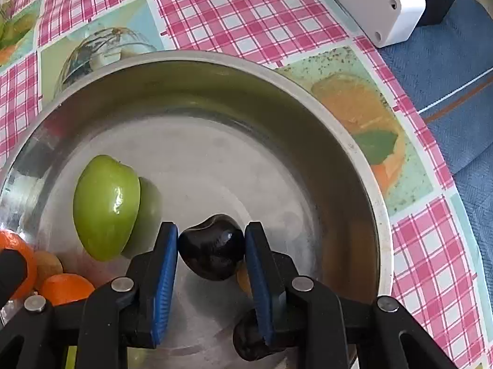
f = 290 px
Prompt: Give your best guess for how wide the dark plum is. In mm, please. Roughly is fine. Digits only.
Response: 28

Prompt: I want to know how far the dark plum is from the camera. In mm, please. Roughly is fine. Digits only.
Response: 112

